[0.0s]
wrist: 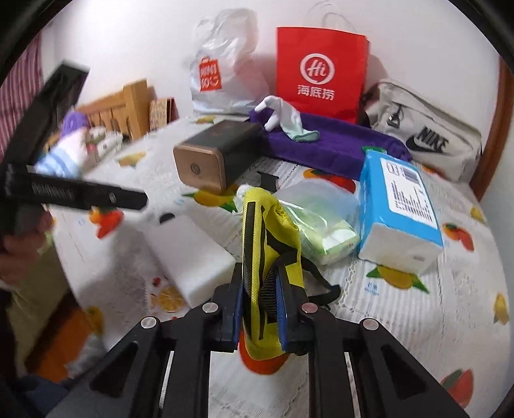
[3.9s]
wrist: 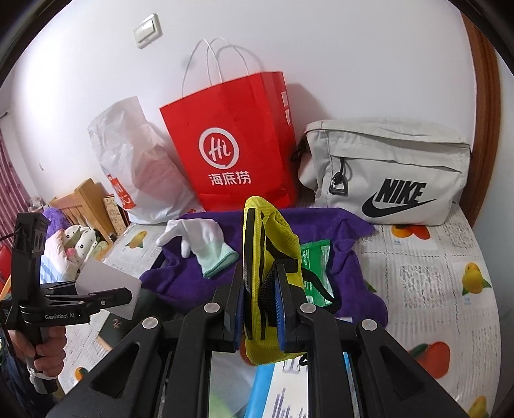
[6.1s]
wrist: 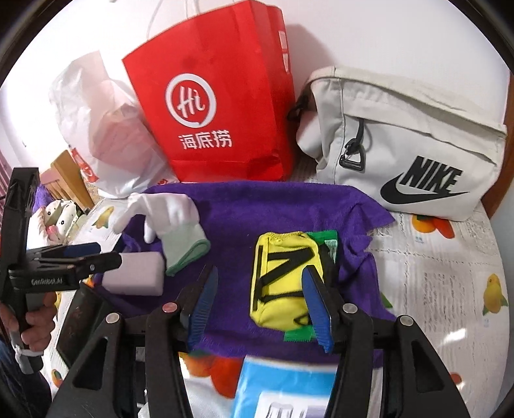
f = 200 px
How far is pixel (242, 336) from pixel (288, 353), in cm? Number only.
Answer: 5.7
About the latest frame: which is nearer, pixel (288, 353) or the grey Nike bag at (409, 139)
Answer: pixel (288, 353)
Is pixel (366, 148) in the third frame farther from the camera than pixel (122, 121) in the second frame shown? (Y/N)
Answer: N.
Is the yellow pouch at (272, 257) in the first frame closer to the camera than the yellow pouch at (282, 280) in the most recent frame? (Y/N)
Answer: Y.
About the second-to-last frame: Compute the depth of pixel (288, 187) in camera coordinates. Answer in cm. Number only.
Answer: 37.6
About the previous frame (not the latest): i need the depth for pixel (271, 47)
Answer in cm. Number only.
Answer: 31.3
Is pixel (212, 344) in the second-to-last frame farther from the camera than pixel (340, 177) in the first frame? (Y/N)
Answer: N.
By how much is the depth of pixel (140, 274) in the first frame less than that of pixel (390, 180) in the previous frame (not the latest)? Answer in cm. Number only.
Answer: 9.4
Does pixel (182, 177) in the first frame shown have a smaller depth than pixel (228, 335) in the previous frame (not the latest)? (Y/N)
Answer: N.
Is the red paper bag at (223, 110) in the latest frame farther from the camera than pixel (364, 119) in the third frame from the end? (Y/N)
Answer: N.
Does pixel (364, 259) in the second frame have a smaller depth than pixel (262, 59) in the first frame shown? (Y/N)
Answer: Y.
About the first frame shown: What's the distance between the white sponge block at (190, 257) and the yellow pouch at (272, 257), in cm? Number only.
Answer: 7.1
